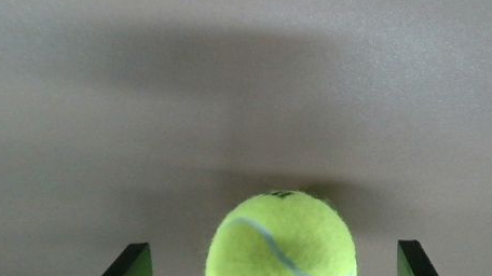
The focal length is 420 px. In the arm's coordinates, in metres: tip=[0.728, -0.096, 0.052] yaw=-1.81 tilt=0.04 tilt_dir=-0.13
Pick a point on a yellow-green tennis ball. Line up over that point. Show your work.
Yellow-green tennis ball: pixel (282, 267)
Spot straight below the gripper: (275, 246)
Offset right in the picture ≈ 0.002 m
Offset up in the picture ≈ -0.007 m
Picture right, in the arm's axes = (cos(yaw), sin(yaw)) = (cos(-1.81), sin(-1.81)) = (-0.237, -0.972)
Picture up, in the arm's axes = (-sin(yaw), cos(yaw)) = (0.972, -0.237)
Move = offset right · picture right + offset up · picture up = 0.002 · (-0.237, -0.972) + (-0.007) · (0.972, -0.237) = (-0.007, 0.000) m
New position = tip + move = (0.728, -0.096) + (-0.007, 0.000) = (0.721, -0.096) m
Length of the move = √((-0.007)² + 0.000²) = 0.007 m
Lined up to begin with (within 0.02 m)? 0.007 < 0.02, so yes
